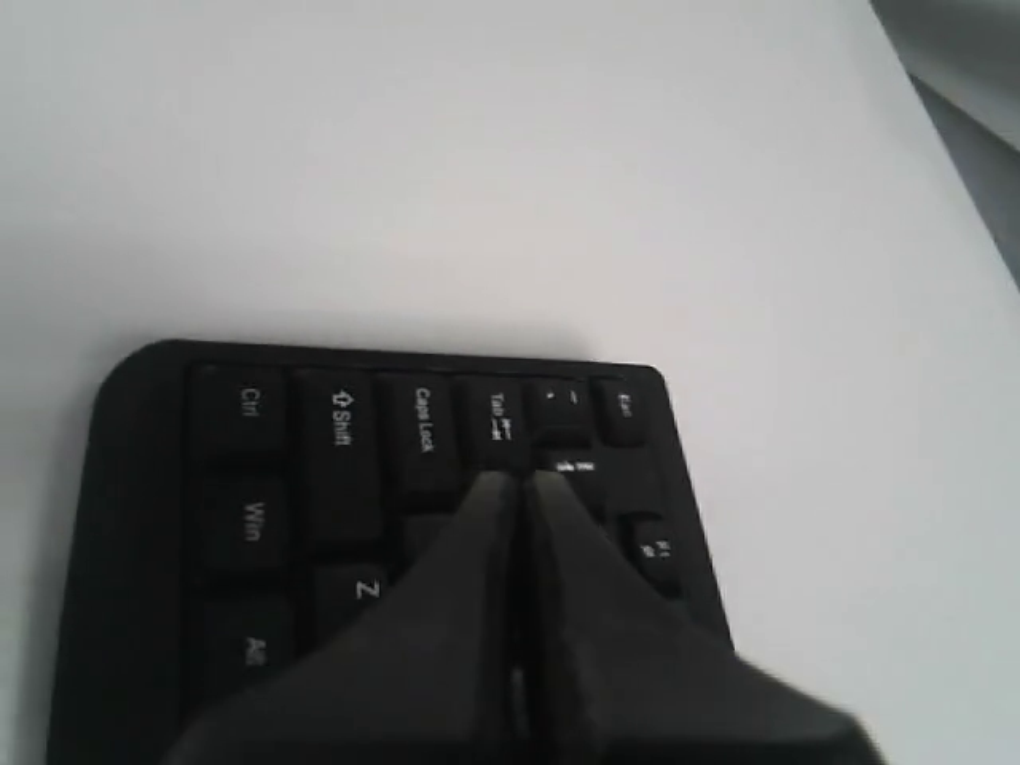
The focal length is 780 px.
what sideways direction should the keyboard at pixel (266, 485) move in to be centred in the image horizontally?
right

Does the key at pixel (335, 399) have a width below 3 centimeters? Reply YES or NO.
YES

